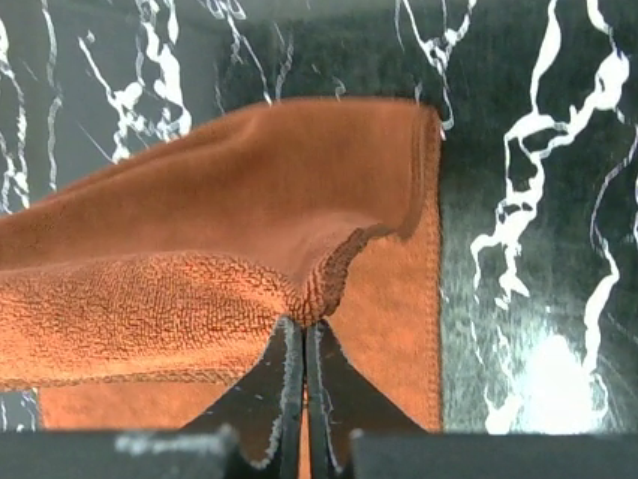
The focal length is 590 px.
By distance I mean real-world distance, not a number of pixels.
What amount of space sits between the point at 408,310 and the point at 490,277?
42 mm

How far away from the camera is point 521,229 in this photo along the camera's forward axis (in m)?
0.265

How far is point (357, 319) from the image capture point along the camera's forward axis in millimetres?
299

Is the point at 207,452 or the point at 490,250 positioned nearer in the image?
the point at 207,452

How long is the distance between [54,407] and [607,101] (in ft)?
1.286

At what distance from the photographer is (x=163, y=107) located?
331 millimetres

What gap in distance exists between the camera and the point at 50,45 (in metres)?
0.356

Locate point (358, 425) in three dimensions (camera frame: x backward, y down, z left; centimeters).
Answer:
(-8.0, 2.6, -0.5)

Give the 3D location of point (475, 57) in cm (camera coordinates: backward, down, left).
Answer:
(-26.0, -8.0, -6.9)

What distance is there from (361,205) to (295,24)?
0.099 metres

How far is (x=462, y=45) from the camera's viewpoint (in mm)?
261

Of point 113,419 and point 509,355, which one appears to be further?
point 113,419

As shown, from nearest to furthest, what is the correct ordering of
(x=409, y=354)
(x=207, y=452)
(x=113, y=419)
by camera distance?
(x=207, y=452) < (x=409, y=354) < (x=113, y=419)

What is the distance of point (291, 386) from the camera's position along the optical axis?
3.84 inches

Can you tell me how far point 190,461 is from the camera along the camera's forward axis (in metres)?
0.033

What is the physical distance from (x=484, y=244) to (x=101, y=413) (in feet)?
0.910

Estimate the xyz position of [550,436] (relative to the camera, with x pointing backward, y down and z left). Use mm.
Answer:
(-34, 12, -14)

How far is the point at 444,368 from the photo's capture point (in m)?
0.292

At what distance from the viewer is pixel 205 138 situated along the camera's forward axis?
29.4 centimetres

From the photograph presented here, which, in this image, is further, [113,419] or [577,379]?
[113,419]

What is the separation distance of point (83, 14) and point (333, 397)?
326mm

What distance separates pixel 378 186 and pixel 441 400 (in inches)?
4.49

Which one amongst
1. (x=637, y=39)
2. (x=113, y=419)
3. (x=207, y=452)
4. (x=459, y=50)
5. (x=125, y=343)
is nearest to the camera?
(x=207, y=452)
